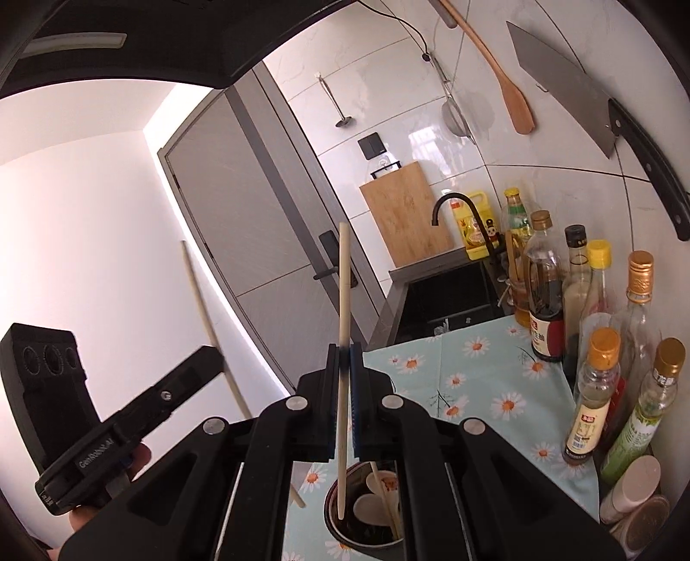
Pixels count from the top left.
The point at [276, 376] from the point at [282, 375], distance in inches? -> 2.3 in
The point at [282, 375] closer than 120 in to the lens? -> Yes
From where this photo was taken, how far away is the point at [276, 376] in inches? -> 67.5 in
